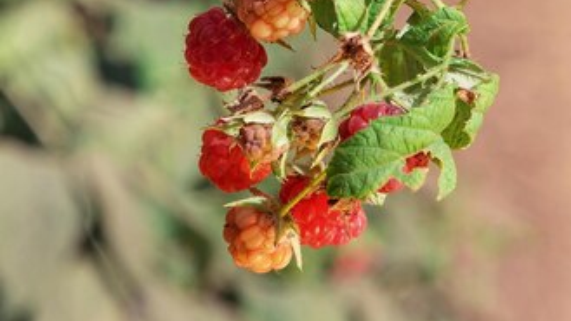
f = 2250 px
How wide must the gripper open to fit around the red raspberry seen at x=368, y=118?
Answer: 1.9 cm.
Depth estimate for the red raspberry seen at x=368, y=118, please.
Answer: 52.5 cm.
